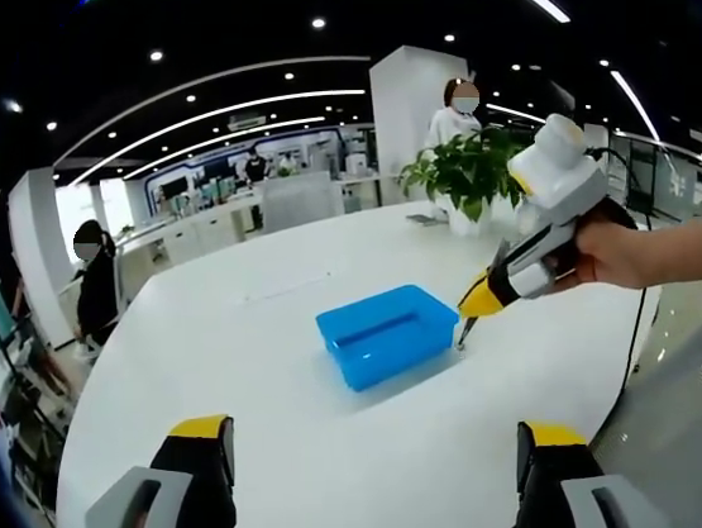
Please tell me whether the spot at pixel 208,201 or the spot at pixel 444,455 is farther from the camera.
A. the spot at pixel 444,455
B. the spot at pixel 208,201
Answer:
B. the spot at pixel 208,201
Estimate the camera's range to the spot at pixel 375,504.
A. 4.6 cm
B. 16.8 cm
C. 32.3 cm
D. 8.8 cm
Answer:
B. 16.8 cm
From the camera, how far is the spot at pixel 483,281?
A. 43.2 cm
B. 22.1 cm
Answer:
B. 22.1 cm
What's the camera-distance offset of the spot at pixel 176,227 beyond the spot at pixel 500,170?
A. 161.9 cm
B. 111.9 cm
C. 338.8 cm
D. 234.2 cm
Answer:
A. 161.9 cm
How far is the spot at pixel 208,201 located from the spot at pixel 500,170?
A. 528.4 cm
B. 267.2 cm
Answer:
A. 528.4 cm
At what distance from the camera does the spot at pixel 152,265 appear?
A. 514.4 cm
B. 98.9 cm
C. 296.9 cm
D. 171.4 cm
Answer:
C. 296.9 cm
